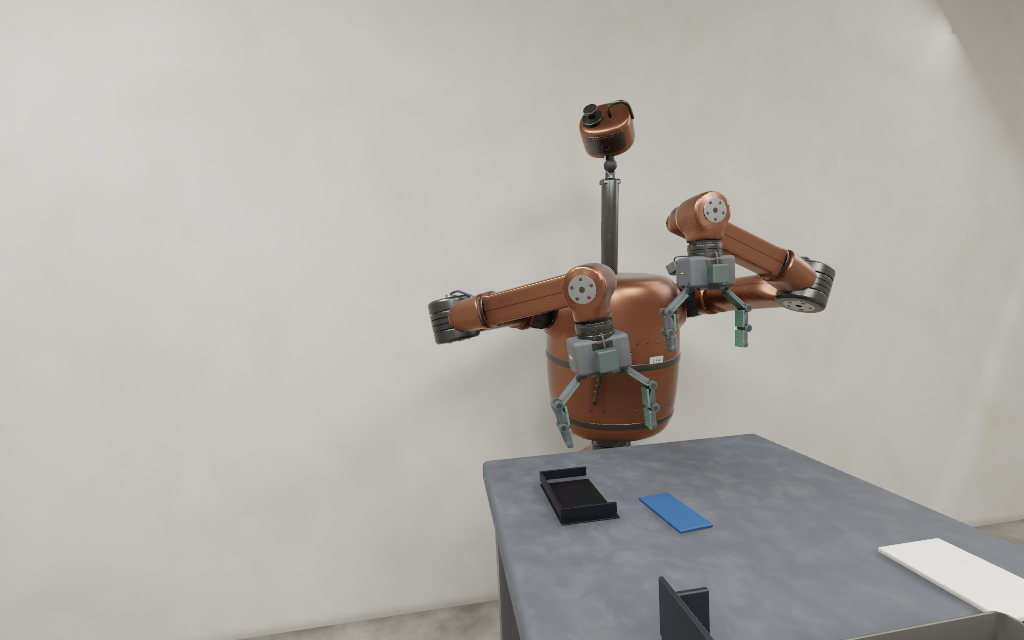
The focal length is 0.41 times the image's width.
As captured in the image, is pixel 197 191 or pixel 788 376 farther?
pixel 788 376

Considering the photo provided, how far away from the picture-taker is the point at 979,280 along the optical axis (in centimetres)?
200.8

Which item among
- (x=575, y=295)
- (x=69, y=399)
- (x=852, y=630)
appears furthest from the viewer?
(x=69, y=399)

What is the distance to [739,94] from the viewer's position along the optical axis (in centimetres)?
178.3

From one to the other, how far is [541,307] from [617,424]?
583 millimetres

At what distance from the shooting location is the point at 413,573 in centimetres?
166.0

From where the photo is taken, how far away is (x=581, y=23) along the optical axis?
1.670 metres

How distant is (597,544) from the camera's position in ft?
2.149

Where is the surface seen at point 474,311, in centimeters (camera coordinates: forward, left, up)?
(87.1, 7.4, 1.7)

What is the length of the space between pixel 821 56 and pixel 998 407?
181.1 cm

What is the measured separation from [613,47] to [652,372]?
128.2 cm

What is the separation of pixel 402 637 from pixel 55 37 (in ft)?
7.507

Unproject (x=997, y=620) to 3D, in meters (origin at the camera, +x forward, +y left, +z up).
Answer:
(0.422, -0.465, -0.288)

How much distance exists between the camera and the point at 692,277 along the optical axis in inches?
32.67

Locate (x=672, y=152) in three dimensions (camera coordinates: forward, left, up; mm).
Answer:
(1749, -637, 665)

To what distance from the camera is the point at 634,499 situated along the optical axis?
31.16 inches

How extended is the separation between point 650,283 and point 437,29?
1207mm

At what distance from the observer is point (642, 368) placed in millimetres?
1213

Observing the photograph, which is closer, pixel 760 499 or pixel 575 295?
pixel 575 295

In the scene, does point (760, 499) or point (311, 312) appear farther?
point (311, 312)

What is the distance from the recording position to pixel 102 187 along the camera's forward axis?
1445 millimetres

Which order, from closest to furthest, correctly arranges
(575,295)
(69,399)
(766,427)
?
1. (575,295)
2. (69,399)
3. (766,427)

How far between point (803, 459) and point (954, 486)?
73.29 inches
